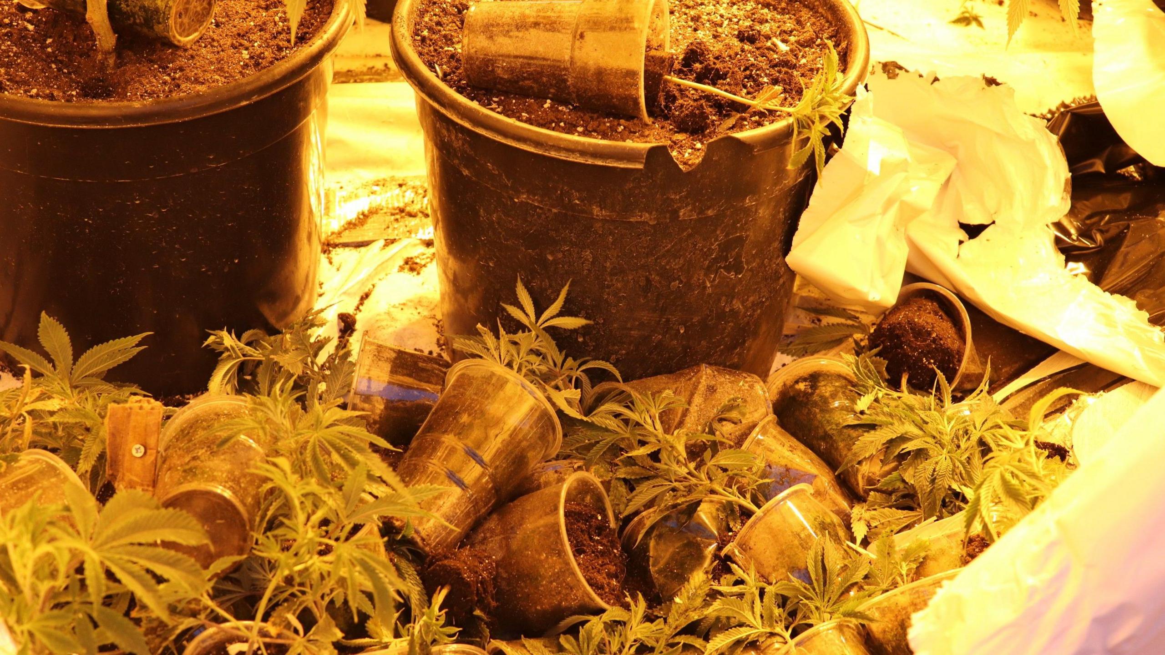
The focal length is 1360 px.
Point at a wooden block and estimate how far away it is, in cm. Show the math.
Position in the image: (133, 443)
Edge pixels: (129, 488), (136, 398)
Apparent span = sqrt((136 - 129)**2 + (488 - 398)**2) = 90 px
Real span ~ 5.1 cm
Distance = focal length * real span / apparent span = 1360 * 5.1 / 90 = 77.1 cm
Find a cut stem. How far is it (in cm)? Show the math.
Position in the image: (726, 94)
Edge pixels: (664, 77), (792, 112)
Apparent span = sqrt((792 - 664)**2 + (112 - 77)**2) = 133 px
Real span ~ 8.7 cm
Distance = focal length * real span / apparent span = 1360 * 8.7 / 133 = 89.0 cm
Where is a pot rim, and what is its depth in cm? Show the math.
Position in the image: (563, 527)
Edge pixels: (579, 471), (600, 608)
Apparent span = sqrt((600 - 579)**2 + (608 - 471)**2) = 139 px
Real span ~ 8.7 cm
Distance = focal length * real span / apparent span = 1360 * 8.7 / 139 = 85.1 cm
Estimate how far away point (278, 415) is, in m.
0.756
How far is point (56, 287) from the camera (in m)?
0.981
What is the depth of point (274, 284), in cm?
106.5
